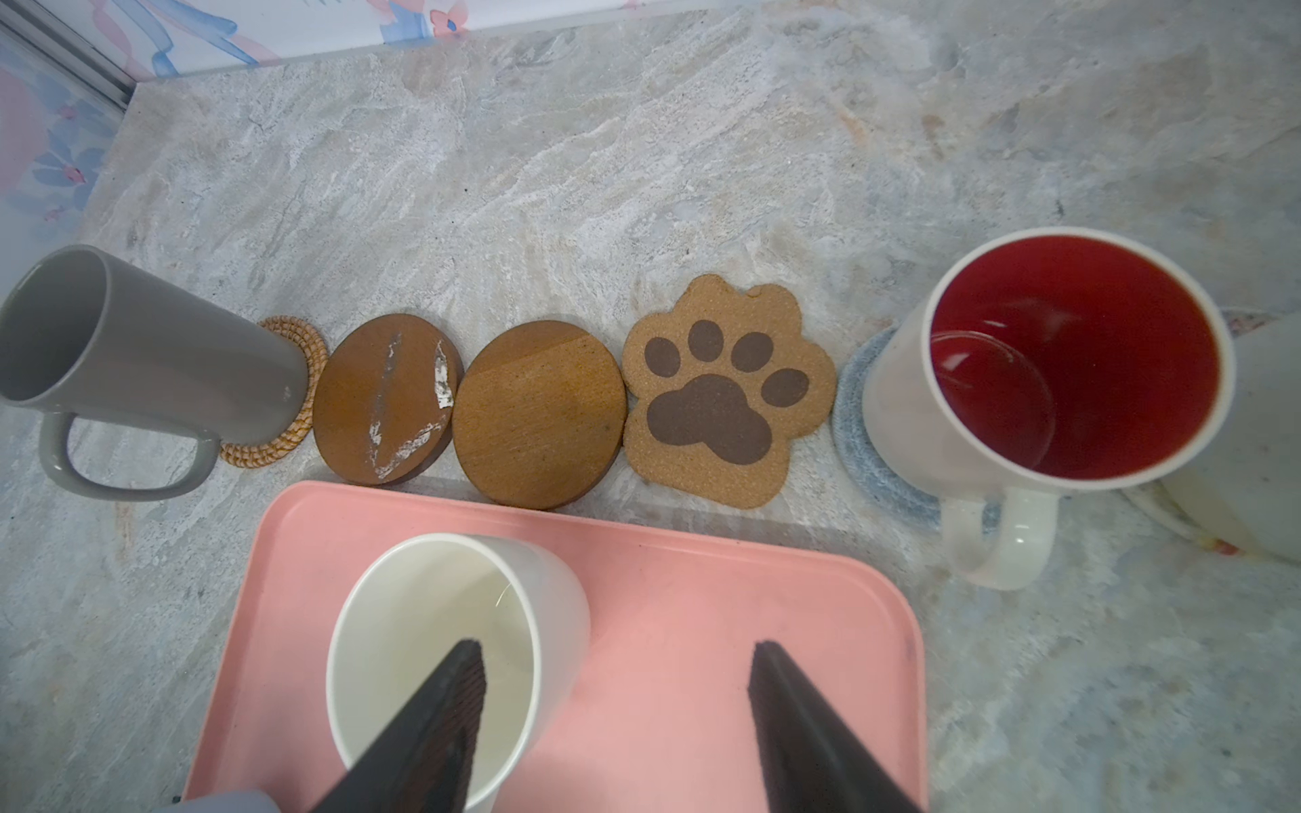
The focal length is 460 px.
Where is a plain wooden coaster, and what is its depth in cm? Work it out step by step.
Position in the image: (539, 399)
Edge pixels: (529, 508), (552, 321)
Span in pixels = √((552 − 529)² + (508 − 321)²) = 188 px
Real span ≈ 10.6 cm
Depth = focal length × real span / span in pixels = 460 × 10.6 / 188 = 25.9 cm
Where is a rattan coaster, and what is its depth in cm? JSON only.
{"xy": [286, 326], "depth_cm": 34.3}
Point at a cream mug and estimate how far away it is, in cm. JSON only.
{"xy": [1050, 382], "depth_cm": 20.8}
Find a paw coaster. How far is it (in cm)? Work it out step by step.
Position in the image: (725, 374)
Edge pixels: (691, 492), (756, 287)
Span in pixels = √((756 − 691)² + (492 − 287)²) = 215 px
Real span ≈ 11.6 cm
Depth = focal length × real span / span in pixels = 460 × 11.6 / 215 = 24.8 cm
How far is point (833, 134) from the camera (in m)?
0.282
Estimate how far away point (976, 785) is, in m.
0.194
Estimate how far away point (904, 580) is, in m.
0.218
